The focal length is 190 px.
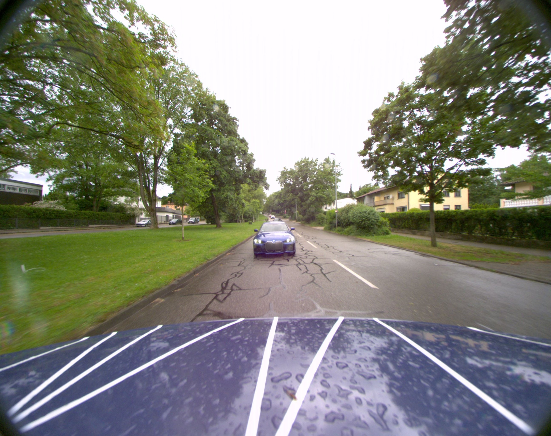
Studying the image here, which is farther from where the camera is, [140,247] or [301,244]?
[301,244]

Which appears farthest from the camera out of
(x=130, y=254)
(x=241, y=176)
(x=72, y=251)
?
(x=241, y=176)

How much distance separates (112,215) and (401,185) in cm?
4149

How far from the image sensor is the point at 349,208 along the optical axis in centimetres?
1897

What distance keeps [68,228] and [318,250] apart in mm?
32849

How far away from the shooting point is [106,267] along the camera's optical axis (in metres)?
6.12

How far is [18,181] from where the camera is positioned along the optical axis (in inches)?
989

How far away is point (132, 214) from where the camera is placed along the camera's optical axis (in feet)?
122

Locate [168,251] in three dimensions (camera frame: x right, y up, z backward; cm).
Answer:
(-489, -144, -879)

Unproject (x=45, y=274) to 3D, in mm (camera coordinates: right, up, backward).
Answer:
(-6253, -1457, -5244)

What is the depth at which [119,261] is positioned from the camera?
682 centimetres

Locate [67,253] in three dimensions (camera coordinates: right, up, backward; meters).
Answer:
(-8.53, -1.36, -7.91)

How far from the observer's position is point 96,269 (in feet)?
19.1

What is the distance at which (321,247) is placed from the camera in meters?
10.8

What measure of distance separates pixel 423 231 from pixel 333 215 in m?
8.85

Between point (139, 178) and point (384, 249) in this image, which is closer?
point (384, 249)

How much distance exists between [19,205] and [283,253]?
125 feet

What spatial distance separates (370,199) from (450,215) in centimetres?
3542

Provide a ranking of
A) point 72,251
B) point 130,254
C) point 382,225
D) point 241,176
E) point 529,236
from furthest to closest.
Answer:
point 241,176
point 382,225
point 529,236
point 72,251
point 130,254

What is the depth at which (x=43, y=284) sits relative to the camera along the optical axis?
176 inches

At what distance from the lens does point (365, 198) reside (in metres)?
46.2

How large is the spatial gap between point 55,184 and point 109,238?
26832mm

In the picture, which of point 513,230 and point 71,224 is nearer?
point 513,230
